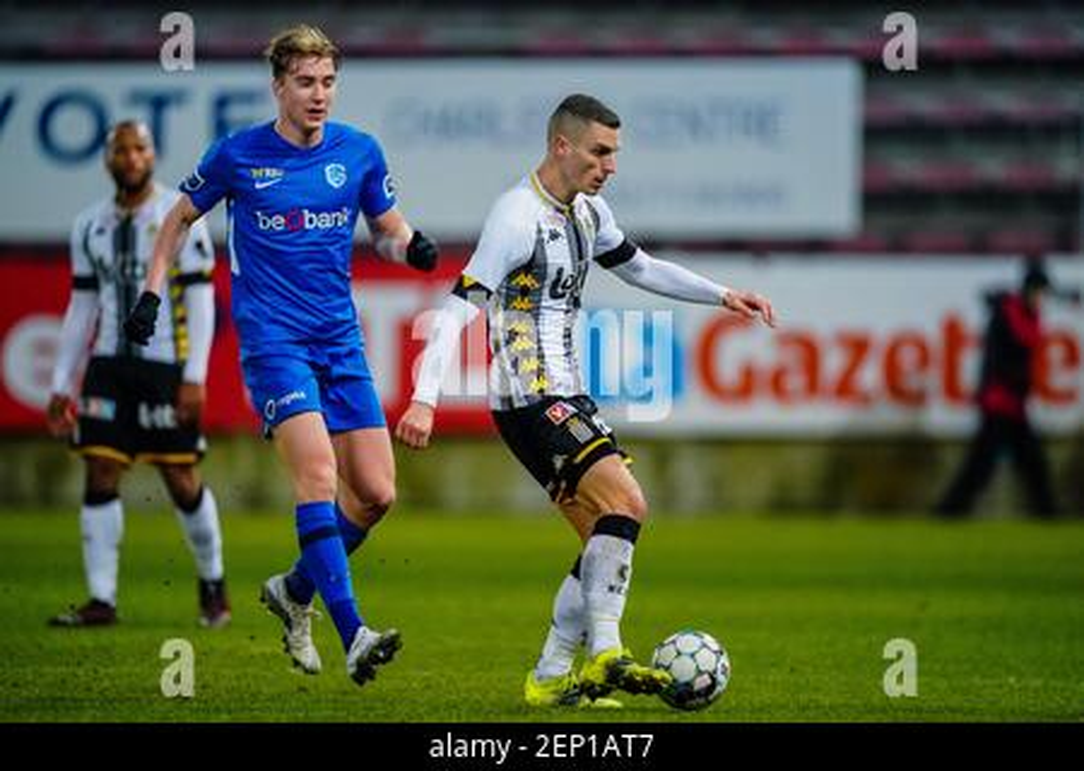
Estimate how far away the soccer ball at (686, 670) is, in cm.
1687.5
